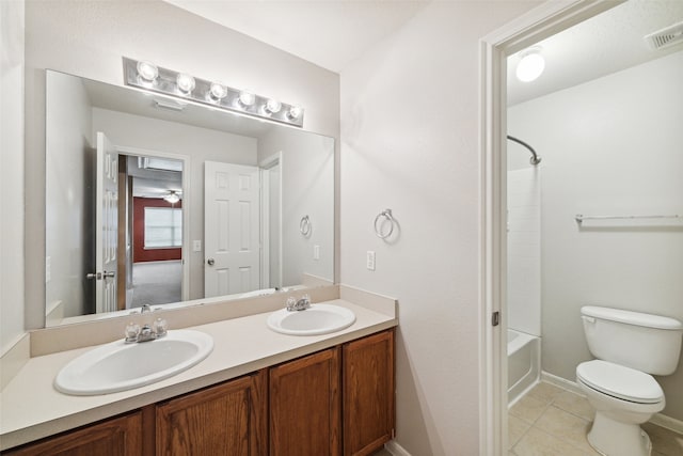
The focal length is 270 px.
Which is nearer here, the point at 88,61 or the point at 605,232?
the point at 88,61

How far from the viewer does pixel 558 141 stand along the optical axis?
2.25m

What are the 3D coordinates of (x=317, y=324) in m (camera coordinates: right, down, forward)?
(-0.15, 0.61, 1.69)

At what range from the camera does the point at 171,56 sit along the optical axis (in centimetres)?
141

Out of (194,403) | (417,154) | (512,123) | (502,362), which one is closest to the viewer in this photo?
(194,403)

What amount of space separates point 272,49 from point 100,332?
1824mm

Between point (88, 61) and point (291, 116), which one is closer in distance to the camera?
point (88, 61)

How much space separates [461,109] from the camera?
4.09 feet

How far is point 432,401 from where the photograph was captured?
54.2 inches

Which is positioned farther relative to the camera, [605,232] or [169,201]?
[605,232]

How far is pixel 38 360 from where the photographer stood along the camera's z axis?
106cm

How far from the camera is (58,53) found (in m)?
1.15

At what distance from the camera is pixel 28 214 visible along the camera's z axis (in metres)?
1.08

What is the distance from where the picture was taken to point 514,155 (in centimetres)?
253

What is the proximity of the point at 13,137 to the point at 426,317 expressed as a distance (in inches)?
74.2

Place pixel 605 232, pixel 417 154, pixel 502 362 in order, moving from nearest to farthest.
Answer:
1. pixel 502 362
2. pixel 417 154
3. pixel 605 232

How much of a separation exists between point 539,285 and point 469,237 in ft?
5.45

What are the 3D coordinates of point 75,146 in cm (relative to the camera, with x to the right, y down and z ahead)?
(-122, -37, 122)

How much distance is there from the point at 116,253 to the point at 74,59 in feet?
2.94

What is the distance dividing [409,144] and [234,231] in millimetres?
1175

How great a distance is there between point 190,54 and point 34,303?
4.52 ft

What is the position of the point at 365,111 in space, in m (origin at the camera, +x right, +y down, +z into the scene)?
(0.16, -0.78, 1.79)

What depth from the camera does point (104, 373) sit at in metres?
1.06
